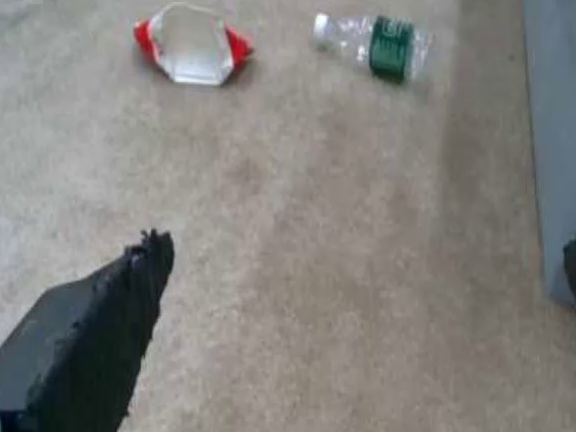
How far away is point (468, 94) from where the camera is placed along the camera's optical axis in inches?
28.95

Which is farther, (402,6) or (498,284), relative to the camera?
(402,6)

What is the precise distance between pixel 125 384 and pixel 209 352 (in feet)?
1.002

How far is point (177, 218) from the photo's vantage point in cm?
49.7

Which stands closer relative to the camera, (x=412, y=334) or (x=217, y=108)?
(x=412, y=334)

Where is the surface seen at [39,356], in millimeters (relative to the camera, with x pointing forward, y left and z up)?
(79, 38, -16)

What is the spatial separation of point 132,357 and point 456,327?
388mm

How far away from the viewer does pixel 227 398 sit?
372 millimetres

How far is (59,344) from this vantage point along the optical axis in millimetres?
81

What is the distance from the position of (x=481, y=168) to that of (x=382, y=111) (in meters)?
0.147

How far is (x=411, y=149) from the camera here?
619 millimetres

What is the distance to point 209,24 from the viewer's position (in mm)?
630

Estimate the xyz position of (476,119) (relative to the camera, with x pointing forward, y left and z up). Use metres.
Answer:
(0.693, -0.274, 0.105)

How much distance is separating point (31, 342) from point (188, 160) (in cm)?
48.5

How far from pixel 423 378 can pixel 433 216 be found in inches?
7.17

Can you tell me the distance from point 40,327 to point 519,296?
1.563ft

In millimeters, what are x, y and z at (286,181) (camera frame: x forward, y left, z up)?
(550, 0, 28)

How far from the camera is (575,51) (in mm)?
506

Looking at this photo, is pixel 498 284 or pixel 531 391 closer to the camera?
pixel 531 391

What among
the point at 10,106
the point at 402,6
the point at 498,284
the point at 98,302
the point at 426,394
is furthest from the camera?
the point at 402,6

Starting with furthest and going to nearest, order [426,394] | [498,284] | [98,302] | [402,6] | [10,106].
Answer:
[402,6] → [10,106] → [498,284] → [426,394] → [98,302]

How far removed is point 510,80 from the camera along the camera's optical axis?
31.07 inches

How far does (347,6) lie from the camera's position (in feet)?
2.967
